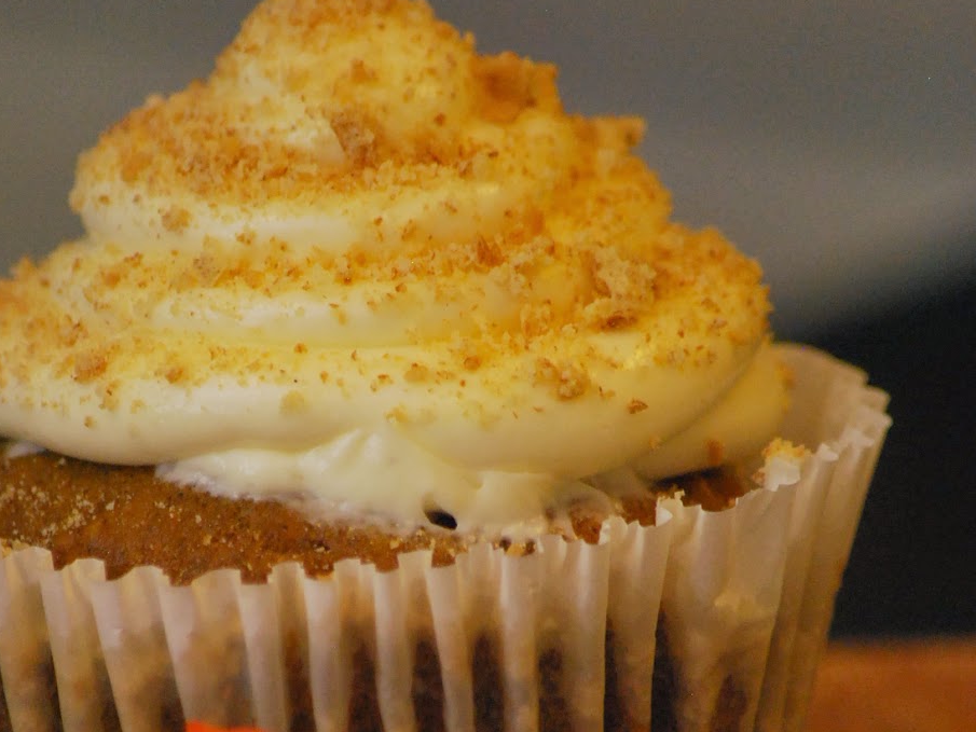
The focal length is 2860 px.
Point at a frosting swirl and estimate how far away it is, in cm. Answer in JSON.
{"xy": [375, 285], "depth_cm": 19.8}
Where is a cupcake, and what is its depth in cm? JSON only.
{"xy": [374, 509], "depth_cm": 19.5}
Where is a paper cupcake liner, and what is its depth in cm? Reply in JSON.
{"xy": [398, 677], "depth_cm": 19.3}
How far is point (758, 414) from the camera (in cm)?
21.0
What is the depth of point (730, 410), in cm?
20.8
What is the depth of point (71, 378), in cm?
20.2
